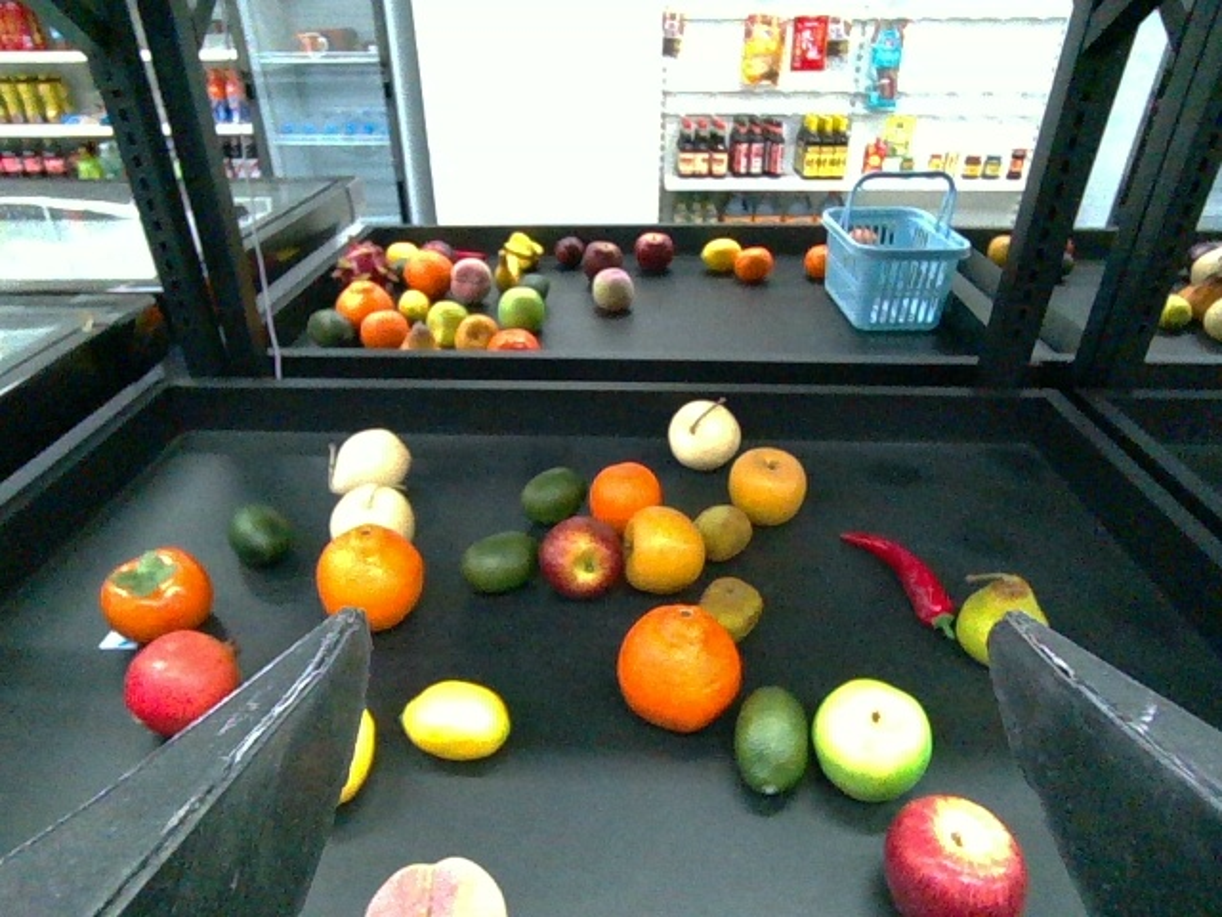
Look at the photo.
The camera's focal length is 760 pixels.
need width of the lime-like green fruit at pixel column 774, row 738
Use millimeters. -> 56 millimeters
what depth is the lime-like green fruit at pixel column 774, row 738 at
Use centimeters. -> 54.9 centimeters
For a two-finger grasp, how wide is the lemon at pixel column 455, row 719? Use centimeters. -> 5.9 centimeters
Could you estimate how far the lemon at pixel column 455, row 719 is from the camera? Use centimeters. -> 57.4 centimeters
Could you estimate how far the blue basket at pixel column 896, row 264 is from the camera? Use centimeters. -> 133.4 centimeters
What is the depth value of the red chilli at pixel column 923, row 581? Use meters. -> 0.734 meters
